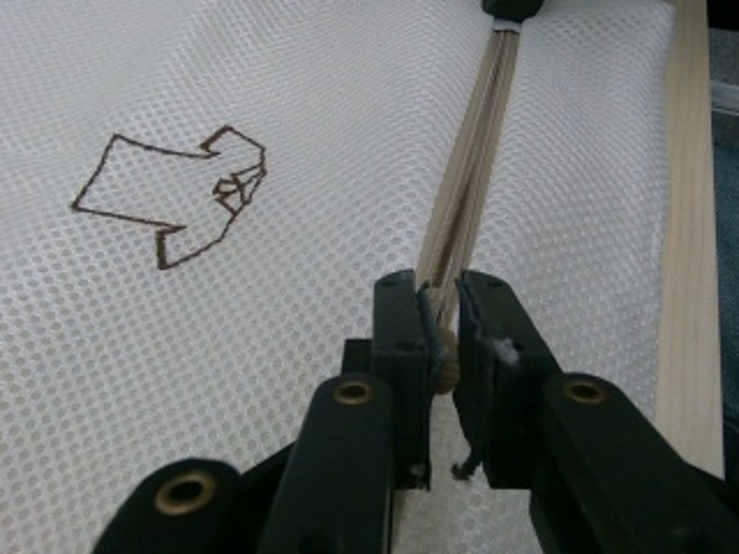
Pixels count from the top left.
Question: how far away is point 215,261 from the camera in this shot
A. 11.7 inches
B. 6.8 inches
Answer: B

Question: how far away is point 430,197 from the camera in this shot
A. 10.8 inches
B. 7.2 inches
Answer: B

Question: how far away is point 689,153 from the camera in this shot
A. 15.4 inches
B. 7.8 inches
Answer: B

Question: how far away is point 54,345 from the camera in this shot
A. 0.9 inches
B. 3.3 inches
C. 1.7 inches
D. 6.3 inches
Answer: D

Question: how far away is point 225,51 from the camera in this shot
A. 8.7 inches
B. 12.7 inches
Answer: A

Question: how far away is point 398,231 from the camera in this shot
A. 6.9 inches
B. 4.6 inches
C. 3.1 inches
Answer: A

